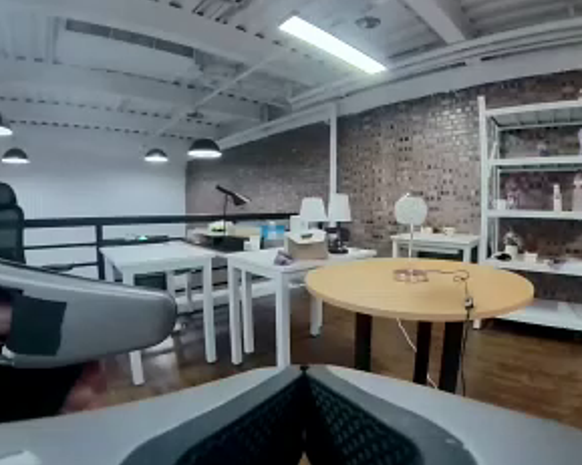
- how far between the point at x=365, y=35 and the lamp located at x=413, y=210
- 2.83m
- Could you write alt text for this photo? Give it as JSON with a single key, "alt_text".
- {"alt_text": "Wide view from a robot's gripper of a loft-like room with a round wooden table, white tables, lamps, metal shelving and a brick wall."}
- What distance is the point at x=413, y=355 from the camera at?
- 2.02m
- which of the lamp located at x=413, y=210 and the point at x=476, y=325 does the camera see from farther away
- The point at x=476, y=325
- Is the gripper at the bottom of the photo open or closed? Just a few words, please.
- Closed, tips touching.
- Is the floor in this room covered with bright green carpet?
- No, the floor is brown and looks like wood.
